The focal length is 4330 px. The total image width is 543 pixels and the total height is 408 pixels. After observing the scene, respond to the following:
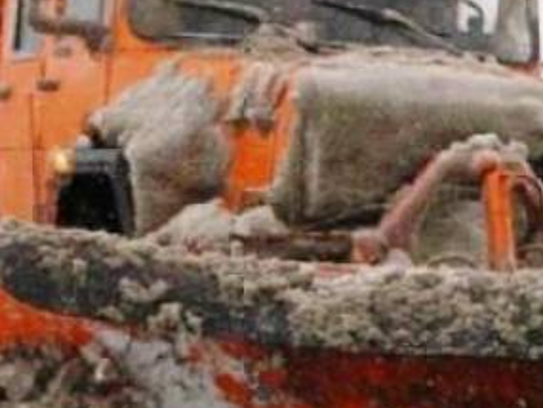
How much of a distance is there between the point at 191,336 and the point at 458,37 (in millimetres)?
3826

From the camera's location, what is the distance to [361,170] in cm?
1235

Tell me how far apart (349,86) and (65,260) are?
5.29 ft

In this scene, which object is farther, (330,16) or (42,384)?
(330,16)

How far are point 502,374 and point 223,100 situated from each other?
2.23 m

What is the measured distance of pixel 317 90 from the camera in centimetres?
1230

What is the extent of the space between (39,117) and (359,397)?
4245mm

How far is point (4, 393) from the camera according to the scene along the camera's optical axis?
11.4 m

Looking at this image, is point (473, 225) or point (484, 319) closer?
point (484, 319)

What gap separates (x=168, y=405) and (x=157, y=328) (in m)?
0.25

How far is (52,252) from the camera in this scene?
11090mm

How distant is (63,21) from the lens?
1369cm

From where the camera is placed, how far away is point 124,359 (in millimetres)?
11088

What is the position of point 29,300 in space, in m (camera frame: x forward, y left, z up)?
(11.23, 0.63, -0.25)

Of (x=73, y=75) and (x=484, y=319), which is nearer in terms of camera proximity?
(x=484, y=319)

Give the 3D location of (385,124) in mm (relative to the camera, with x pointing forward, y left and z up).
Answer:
(12415, -328, 227)

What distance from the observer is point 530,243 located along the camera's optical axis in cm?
1223

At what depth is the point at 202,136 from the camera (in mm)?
12748

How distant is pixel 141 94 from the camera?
1334 cm

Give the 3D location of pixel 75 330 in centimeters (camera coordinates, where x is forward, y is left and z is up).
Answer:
(1116, 50, -33)

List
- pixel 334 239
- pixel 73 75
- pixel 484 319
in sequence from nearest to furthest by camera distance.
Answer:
1. pixel 484 319
2. pixel 334 239
3. pixel 73 75

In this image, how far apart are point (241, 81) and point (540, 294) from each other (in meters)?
2.62

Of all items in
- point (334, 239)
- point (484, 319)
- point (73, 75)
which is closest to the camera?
point (484, 319)
